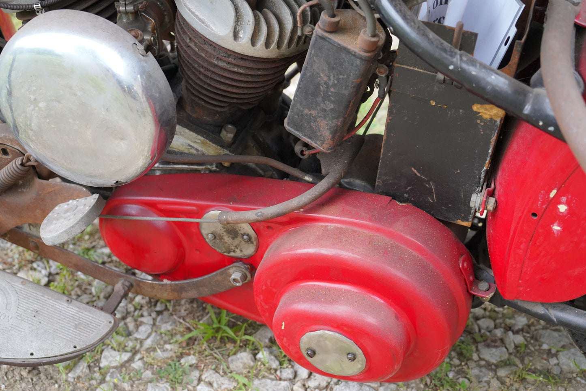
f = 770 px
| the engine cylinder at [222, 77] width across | 119 mm |
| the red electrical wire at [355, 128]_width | 5 mm |
